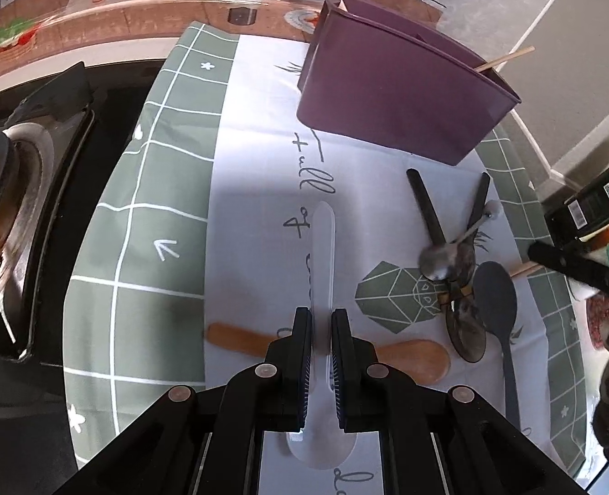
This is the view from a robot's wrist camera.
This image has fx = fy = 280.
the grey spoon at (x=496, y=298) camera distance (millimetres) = 188
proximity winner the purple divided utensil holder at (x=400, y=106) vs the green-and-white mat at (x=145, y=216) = green-and-white mat
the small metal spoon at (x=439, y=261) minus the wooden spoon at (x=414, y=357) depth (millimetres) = 42
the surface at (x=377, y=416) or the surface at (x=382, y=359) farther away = surface at (x=382, y=359)
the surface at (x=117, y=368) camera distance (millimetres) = 105
